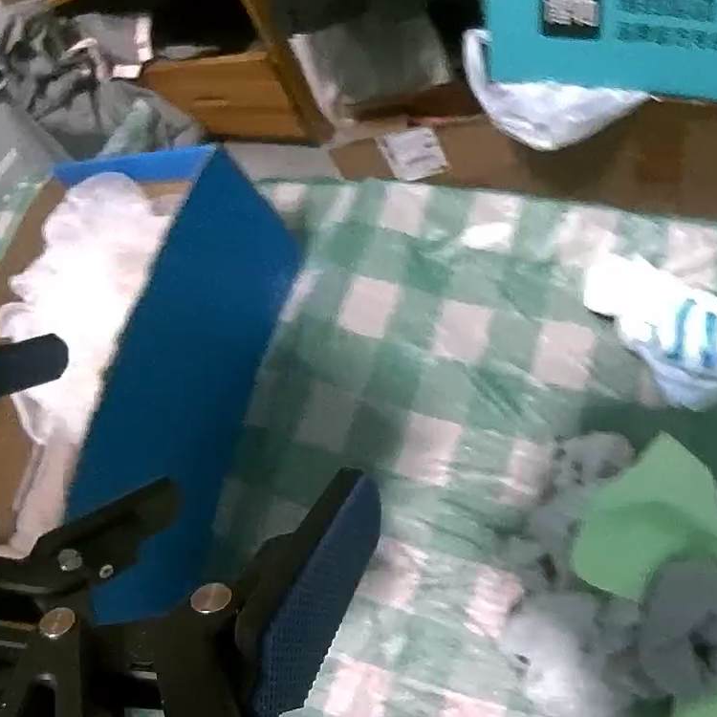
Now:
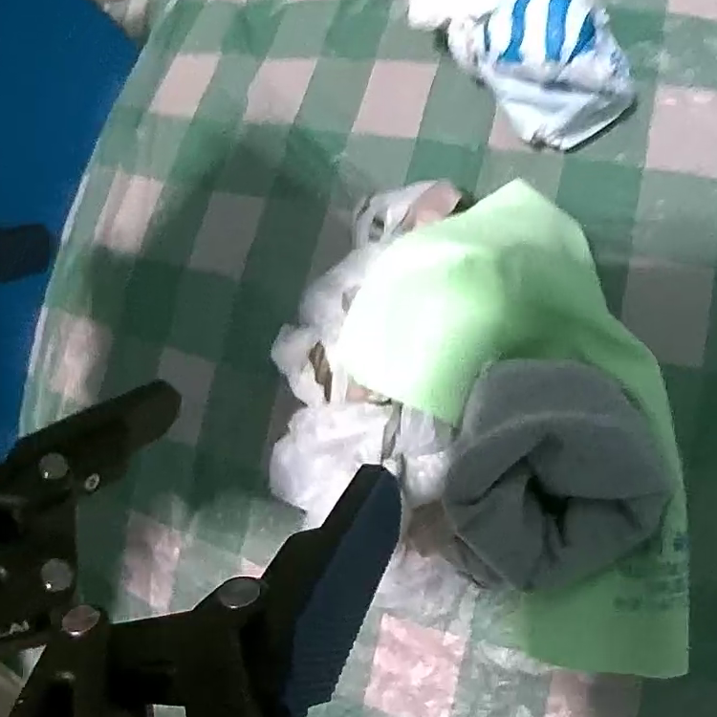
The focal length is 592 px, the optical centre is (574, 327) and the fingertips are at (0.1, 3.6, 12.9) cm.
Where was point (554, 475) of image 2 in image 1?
[710, 633]
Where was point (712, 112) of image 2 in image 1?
out of view
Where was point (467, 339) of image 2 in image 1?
[649, 551]
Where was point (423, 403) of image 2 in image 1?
[624, 593]
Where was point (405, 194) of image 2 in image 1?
[593, 444]
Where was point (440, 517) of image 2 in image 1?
[622, 660]
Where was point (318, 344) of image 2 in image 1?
[546, 554]
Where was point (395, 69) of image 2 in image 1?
[563, 330]
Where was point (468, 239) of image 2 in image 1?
[646, 483]
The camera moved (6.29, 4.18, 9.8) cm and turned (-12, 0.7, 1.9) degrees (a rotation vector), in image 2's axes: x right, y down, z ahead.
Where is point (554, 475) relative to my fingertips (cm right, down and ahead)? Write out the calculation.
Same point in image 1: (710, 633)
Lens distortion: too large to triangulate
Estimated depth ~ 14.5 cm
Right of the camera = (x - centre x) * depth / focal length = (554 - 574) * 14.5 / 592 = -0.5 cm
Down from the camera = (y - centre y) * depth / focal length = (475 - 327) * 14.5 / 592 = 3.6 cm
Offset = (right, down, depth) - fingertips = (-0.5, 3.6, 14.5) - (0.1, 3.6, 12.9) = (-0.6, 0.0, 1.6) cm
If I closed now, would that point be between the fingertips? no
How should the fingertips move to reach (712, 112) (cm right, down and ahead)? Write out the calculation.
Same point in image 1: out of view, so can't triangulate
Estimated depth ~ 20.9 cm
Right of the camera ~ 5.2 cm
Down from the camera ~ -8.1 cm
Offset = (right, down, depth) - fingertips = (5.2, -8.1, 20.9) - (0.1, 3.6, 12.9) = (5.1, -11.7, 8.0) cm
If I closed now, would that point be between the fingertips? no
